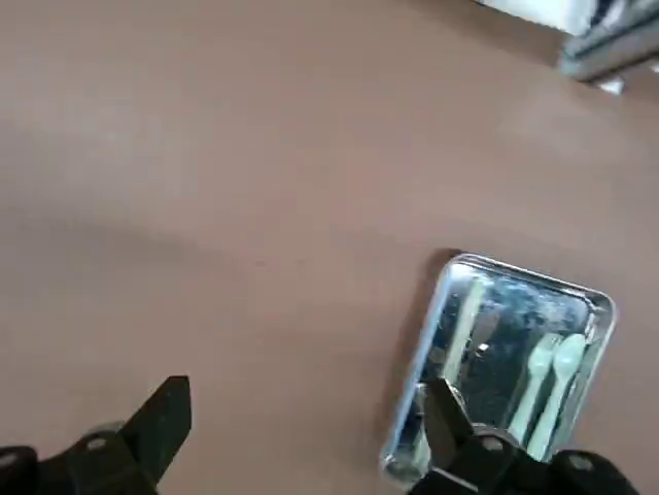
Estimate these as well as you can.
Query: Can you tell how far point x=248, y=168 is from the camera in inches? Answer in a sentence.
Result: The camera is separated from point x=248, y=168 by 16.0 inches.
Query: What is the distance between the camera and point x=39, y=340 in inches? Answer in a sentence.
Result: The camera is separated from point x=39, y=340 by 16.1 inches.
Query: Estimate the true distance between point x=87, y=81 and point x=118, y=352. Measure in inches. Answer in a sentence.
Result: The direct distance between point x=87, y=81 and point x=118, y=352 works out to 10.7 inches.
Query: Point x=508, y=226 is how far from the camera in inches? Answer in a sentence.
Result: The distance between the lens and point x=508, y=226 is 17.1 inches.
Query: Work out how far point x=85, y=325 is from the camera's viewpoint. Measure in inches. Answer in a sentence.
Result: The distance from the camera to point x=85, y=325 is 16.2 inches.
